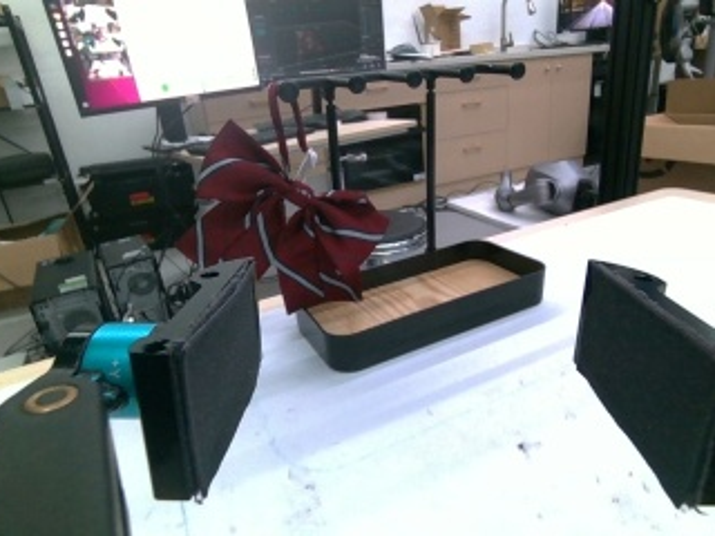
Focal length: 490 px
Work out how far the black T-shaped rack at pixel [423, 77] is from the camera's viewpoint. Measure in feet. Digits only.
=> 1.2
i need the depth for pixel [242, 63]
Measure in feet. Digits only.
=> 5.5
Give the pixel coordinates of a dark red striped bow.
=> [282, 224]
